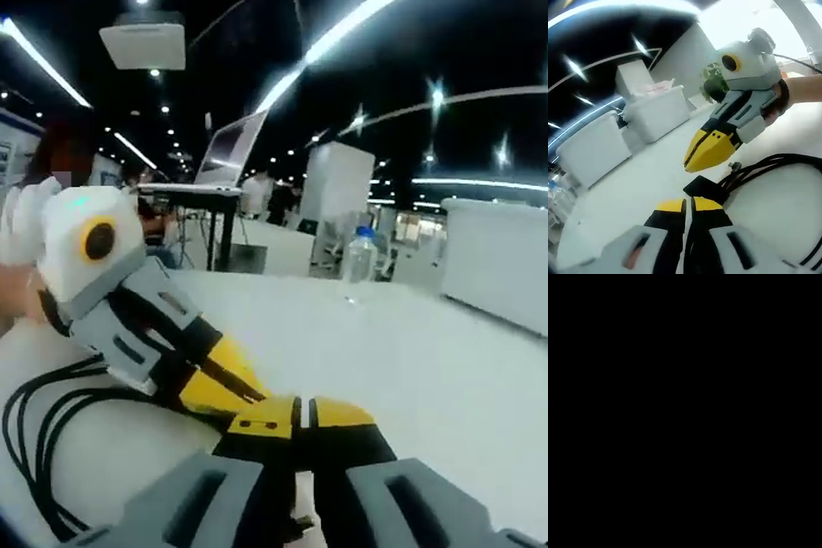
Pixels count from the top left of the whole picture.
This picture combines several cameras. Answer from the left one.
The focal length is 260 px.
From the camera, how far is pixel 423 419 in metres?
0.156

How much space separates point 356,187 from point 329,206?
2.209ft

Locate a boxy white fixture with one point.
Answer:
[143,41]

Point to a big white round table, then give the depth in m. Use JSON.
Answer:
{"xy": [483, 346], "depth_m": 0.289}

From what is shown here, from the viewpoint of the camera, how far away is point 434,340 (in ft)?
1.037

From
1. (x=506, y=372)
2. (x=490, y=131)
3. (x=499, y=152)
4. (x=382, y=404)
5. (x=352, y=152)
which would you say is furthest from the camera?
(x=352, y=152)

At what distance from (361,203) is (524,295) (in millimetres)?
4491

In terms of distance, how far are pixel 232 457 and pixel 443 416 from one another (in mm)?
194

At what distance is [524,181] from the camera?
2.554 m

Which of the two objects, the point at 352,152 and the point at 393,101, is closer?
the point at 393,101

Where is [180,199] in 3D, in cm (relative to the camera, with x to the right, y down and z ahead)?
(-25.9, -19.8, 64.3)

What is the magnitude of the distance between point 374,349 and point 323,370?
8.6 centimetres

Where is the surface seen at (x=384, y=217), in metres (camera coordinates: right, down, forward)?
(2.093, -1.091, 4.496)

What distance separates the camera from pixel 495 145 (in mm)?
2461

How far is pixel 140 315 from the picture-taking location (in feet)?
0.539

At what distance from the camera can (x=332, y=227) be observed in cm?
433.0

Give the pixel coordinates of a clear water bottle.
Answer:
[361,254]

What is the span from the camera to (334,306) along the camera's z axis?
430 millimetres

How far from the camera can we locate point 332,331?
0.321 meters

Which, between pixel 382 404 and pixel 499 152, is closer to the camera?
pixel 382 404
